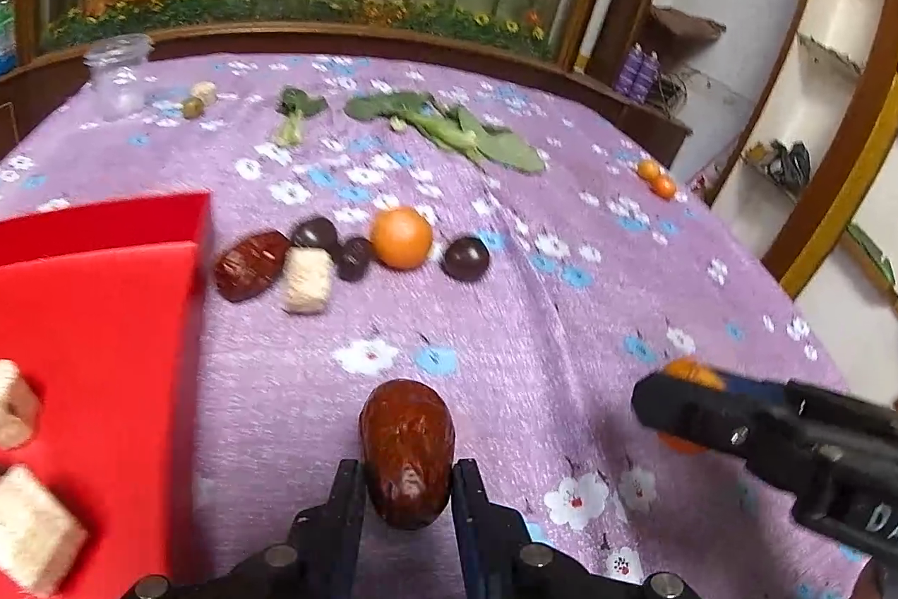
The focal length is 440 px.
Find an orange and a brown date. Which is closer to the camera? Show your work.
Orange: at (402, 236), depth: about 22.1 cm
Brown date: at (406, 453), depth: about 11.3 cm
Comparison: 11.3 < 22.1
Closer to the camera: brown date
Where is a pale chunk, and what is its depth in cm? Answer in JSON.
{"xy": [307, 280], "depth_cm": 18.6}
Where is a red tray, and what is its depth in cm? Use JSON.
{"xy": [114, 335], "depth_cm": 16.9}
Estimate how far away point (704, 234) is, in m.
0.409
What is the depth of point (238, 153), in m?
0.300
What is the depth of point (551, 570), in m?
0.072
